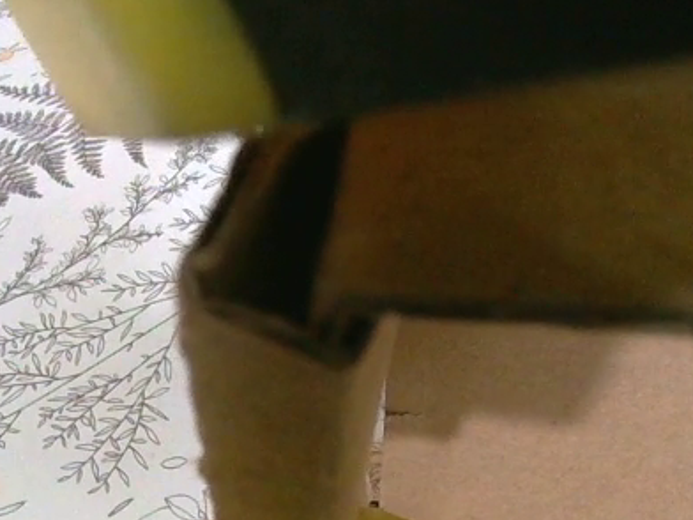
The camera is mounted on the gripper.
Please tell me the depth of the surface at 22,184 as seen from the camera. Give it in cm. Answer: 27.2
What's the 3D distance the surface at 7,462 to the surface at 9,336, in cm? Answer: 4.7
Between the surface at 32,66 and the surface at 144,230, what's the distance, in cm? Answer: 13.4
